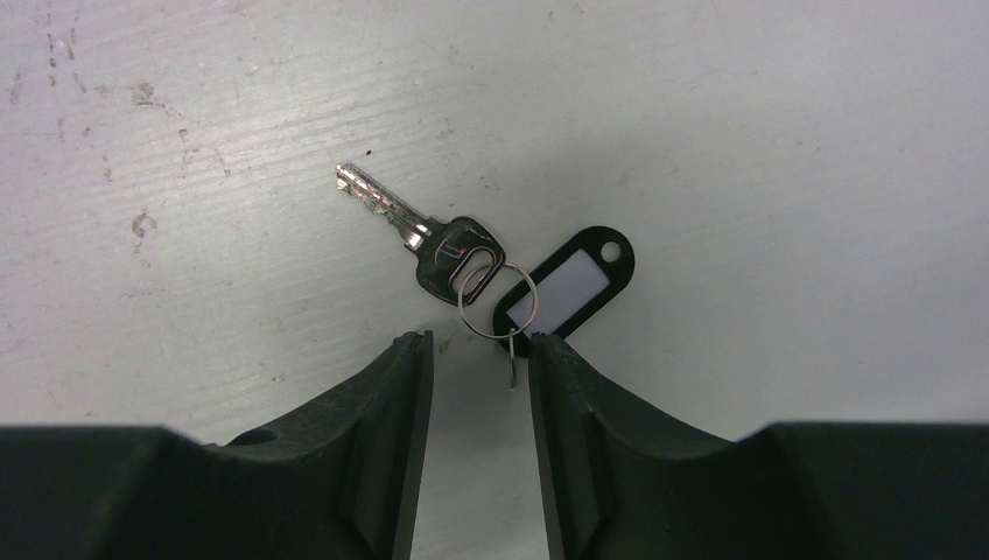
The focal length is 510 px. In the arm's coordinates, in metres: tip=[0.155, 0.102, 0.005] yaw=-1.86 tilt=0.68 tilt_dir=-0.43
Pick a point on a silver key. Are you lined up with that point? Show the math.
Silver key: pixel (449, 254)
Going straight down, the gripper lands at: (479, 335)
Gap right in the picture ≈ -0.010 m
Gap up in the picture ≈ 0.025 m
Picture right, in the arm's axes = (cos(yaw), sin(yaw)) = (cos(-1.86), sin(-1.86)) = (-0.285, -0.958)
Picture up, in the arm's axes = (-sin(yaw), cos(yaw)) = (0.958, -0.285)
Move = gap right · picture right + gap up · picture up = -0.010 · (-0.285, -0.958) + 0.025 · (0.958, -0.285) = (0.027, 0.002) m
Goal = tip + move = (0.155, 0.102) + (0.027, 0.002) = (0.182, 0.104) m
Distance to move = √(0.027² + 0.002²) = 0.027 m
Lined up (within 0.02 m)? 0.027 ≥ 0.02, so no
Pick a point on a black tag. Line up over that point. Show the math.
Black tag: pixel (572, 284)
Going straight down, the gripper lands at: (479, 335)
Gap right in the picture ≈ 0.028 m
Gap up in the picture ≈ 0.016 m
Picture right, in the arm's axes = (cos(yaw), sin(yaw)) = (cos(-1.86), sin(-1.86)) = (-0.285, -0.958)
Picture up, in the arm's axes = (-sin(yaw), cos(yaw)) = (0.958, -0.285)
Move = gap right · picture right + gap up · picture up = 0.028 · (-0.285, -0.958) + 0.016 · (0.958, -0.285) = (0.007, -0.031) m
Goal = tip + move = (0.155, 0.102) + (0.007, -0.031) = (0.162, 0.071) m
Distance to move = √(0.007² + (-0.031)²) = 0.032 m
Lined up before the move (within 0.02 m)? 0.032 ≥ 0.02, so no
